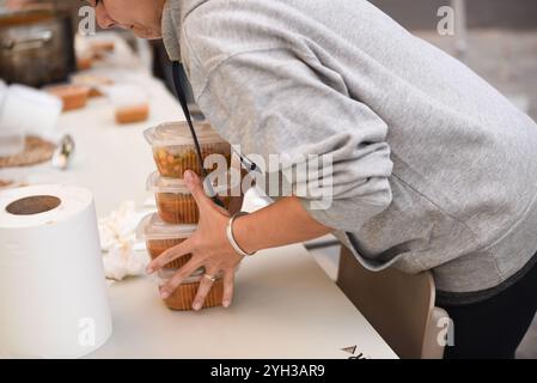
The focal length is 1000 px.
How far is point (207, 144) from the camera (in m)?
1.66
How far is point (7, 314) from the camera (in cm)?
150.9
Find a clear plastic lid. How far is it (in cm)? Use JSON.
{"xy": [179, 186], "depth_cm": 165.8}
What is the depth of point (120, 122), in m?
2.69
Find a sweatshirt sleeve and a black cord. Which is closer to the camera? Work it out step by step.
Sweatshirt sleeve: at (304, 131), depth ~ 144.0 cm
Black cord: at (191, 126), depth ~ 162.2 cm
Comparison: 144.0 < 162.2
Closer to the camera: sweatshirt sleeve
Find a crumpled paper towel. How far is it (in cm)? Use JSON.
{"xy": [122, 243], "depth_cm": 187.1}
